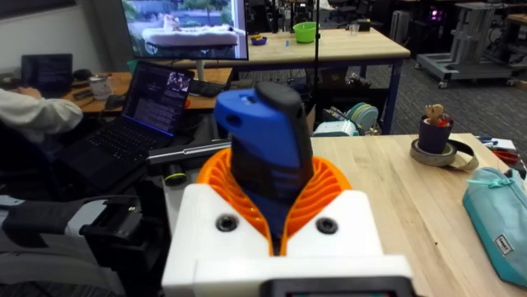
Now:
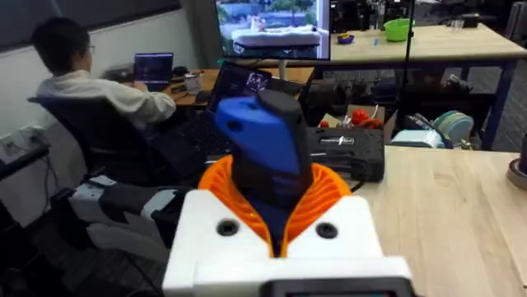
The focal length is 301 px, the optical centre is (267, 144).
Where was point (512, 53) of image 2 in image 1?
[399, 53]
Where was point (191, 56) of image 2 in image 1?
[93, 58]
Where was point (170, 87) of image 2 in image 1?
[72, 92]
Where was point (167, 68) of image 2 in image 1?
[66, 71]
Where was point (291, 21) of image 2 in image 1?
[207, 21]
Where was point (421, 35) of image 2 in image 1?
[325, 37]
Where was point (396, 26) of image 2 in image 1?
[304, 29]
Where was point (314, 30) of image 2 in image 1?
[230, 29]
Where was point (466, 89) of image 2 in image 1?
[366, 85]
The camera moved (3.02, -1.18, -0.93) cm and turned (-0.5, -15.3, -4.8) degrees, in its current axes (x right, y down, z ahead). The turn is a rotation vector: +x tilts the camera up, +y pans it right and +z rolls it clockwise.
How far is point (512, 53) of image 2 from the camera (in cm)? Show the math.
In image 1: (399, 53)
Lens distortion: small
Without the rotation = (399, 53) rotated by (0.5, 15.3, 4.8) degrees = (520, 50)
Disparity in x = 520 − 512 = 8 px, too small to triangulate
Depth by eye ≈ 165.9 cm
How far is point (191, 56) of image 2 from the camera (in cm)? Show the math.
In image 1: (93, 58)
Lens distortion: small
Without the rotation = (93, 58) rotated by (0.5, 15.3, 4.8) degrees = (194, 54)
Disparity in x = 194 − 191 = 3 px, too small to triangulate
Depth by eye ≈ 328.0 cm
